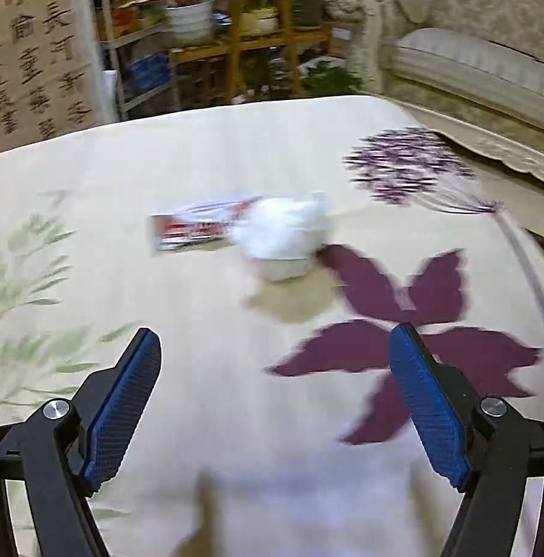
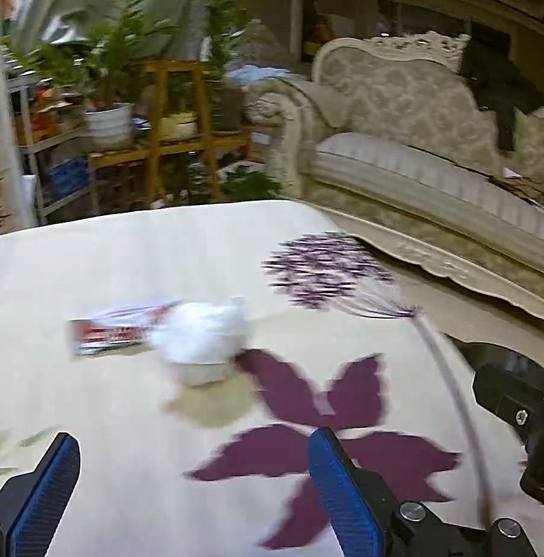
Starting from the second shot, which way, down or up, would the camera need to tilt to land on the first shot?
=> Down
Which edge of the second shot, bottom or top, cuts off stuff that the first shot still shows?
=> Bottom
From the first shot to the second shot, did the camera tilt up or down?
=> Up
